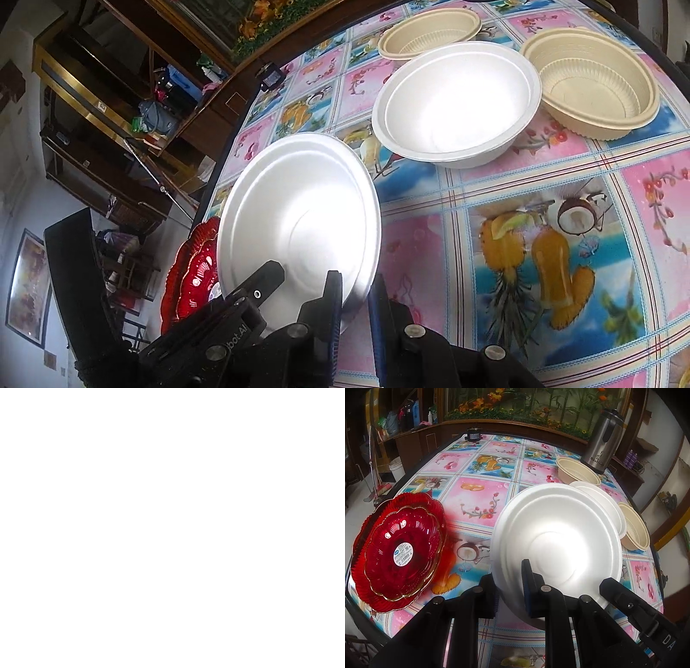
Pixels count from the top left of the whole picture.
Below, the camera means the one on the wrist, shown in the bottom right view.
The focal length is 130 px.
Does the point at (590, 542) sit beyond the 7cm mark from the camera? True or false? True
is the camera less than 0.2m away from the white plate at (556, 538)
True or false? True
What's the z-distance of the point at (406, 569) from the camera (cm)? About 14.6cm.
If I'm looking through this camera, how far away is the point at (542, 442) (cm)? The camera is 52.5cm from the point at (542, 442).
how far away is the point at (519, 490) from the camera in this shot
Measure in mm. About 281mm from the camera.
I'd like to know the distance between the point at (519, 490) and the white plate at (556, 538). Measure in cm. approx 17.1cm
